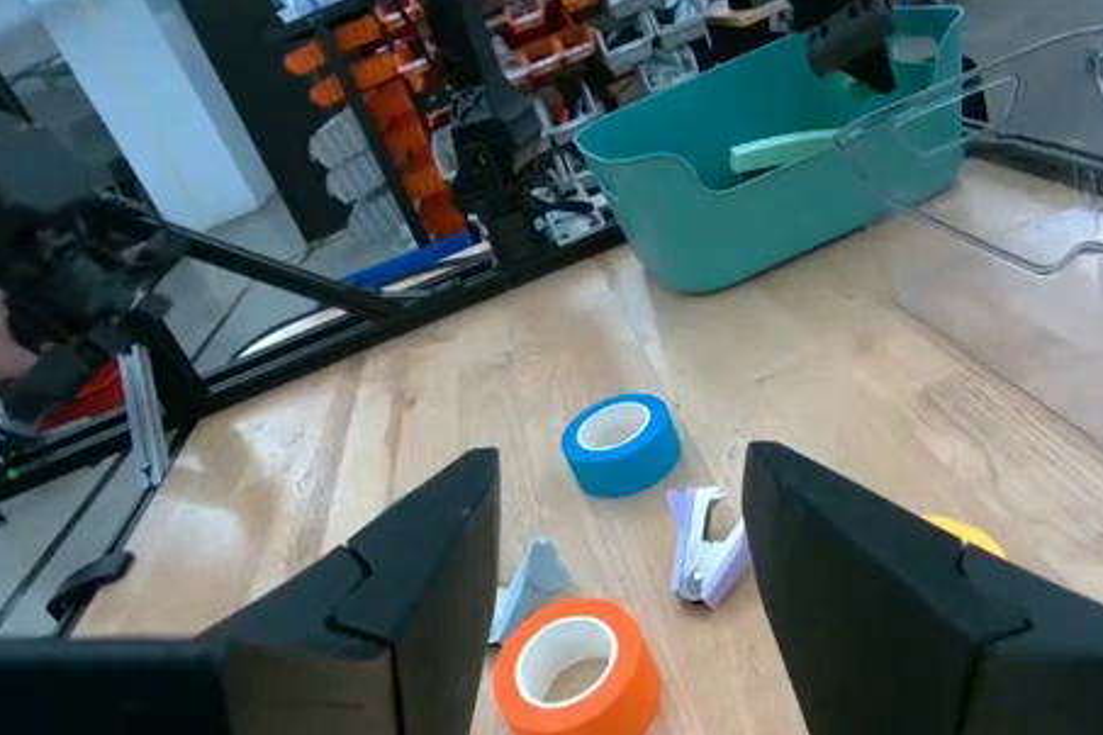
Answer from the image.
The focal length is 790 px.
Does the blue tape roll at (x=619, y=436) stretch wider than 10 cm?

no

Please report the distance between the lens and the blue tape roll at (x=619, y=436). I need it in centimetres. Answer in a sentence.

It's roughly 45.2 cm from the lens.

In this picture, how far from the camera is the orange tape at (x=580, y=728)? I need it in centimetres. Tell me briefly.

Around 28.1 cm.

